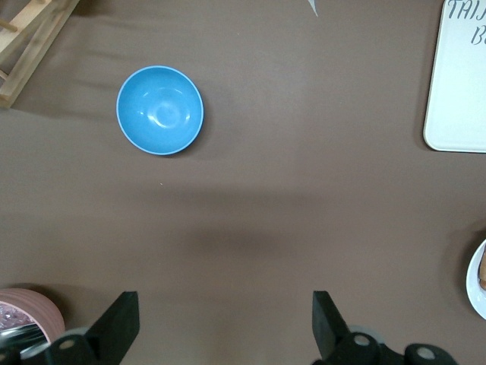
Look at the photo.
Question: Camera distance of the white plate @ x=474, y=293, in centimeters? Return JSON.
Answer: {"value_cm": 55}

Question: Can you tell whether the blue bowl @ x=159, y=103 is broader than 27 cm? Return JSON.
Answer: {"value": false}

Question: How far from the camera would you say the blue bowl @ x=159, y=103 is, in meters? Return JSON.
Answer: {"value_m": 0.49}

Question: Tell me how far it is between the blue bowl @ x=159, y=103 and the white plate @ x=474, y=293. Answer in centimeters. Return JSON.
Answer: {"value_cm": 67}

